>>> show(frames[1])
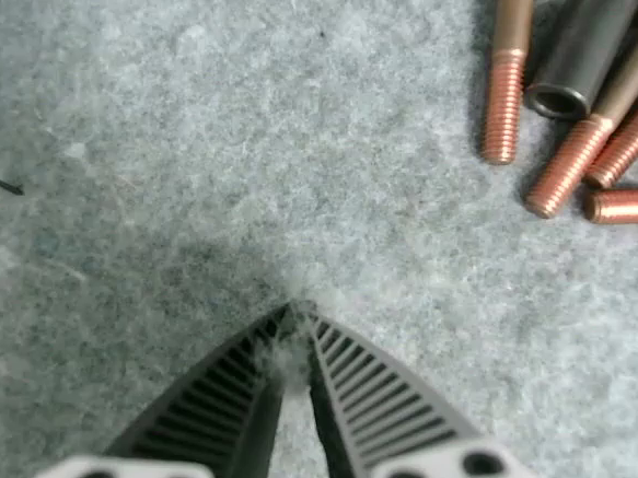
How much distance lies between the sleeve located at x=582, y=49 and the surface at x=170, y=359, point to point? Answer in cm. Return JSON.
{"value_cm": 13.1}
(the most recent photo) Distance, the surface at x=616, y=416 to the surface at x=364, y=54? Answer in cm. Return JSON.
{"value_cm": 11.7}
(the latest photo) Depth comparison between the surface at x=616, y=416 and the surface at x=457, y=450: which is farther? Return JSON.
{"value": "surface at x=616, y=416"}
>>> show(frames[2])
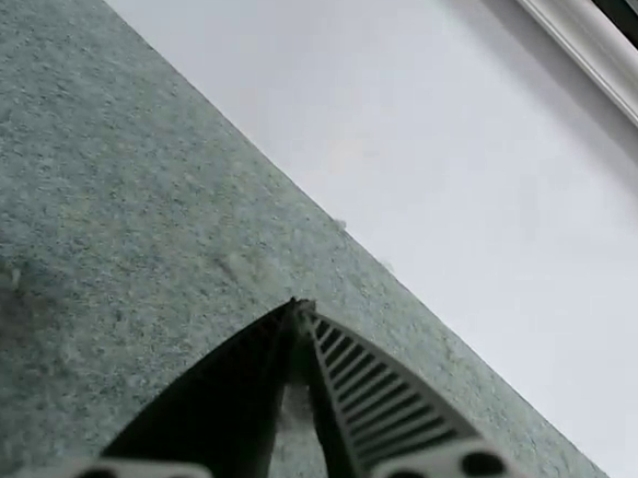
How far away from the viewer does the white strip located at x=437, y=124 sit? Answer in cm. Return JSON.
{"value_cm": 41.8}
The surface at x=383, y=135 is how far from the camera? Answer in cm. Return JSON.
{"value_cm": 43.2}
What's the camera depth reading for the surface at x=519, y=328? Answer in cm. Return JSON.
{"value_cm": 46.6}
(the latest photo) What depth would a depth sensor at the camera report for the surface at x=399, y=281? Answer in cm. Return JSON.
{"value_cm": 47.5}
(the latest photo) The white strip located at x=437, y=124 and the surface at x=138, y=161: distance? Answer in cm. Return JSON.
{"value_cm": 24.1}
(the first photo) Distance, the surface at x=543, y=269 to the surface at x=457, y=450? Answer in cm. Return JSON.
{"value_cm": 7.1}
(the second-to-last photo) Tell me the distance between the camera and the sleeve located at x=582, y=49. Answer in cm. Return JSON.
{"value_cm": 12.2}
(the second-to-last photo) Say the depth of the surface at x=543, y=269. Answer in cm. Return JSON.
{"value_cm": 13.1}
